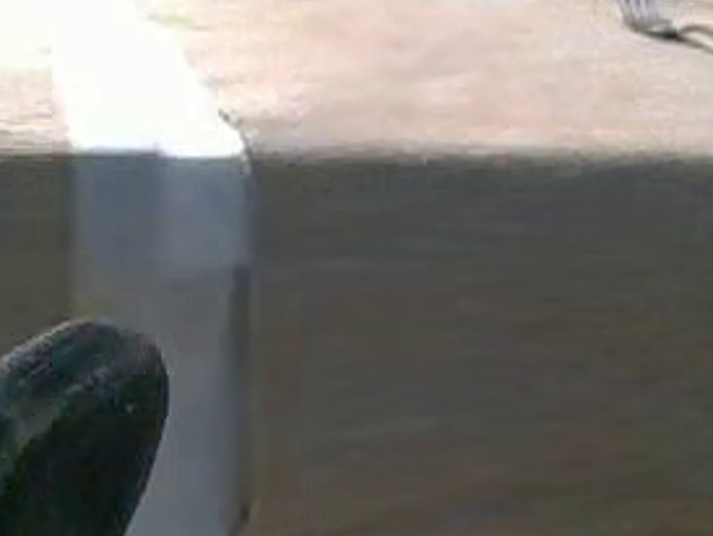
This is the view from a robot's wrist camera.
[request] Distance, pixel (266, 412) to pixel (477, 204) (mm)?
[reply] The real-world distance between pixel (266, 412) and pixel (477, 204) is approximately 94 millimeters.
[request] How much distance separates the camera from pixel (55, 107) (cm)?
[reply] Seen from the camera, pixel (55, 107) lies at a depth of 31.3 centimeters.
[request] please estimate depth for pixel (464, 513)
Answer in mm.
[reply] From the viewpoint of this photo, pixel (464, 513) is 393 millimeters away.
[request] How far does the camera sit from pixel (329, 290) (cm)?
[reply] The range from the camera to pixel (329, 290) is 32.0 centimeters.
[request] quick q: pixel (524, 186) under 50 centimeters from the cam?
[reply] yes
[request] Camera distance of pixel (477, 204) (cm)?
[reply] Pixel (477, 204) sits 32.4 centimeters from the camera.
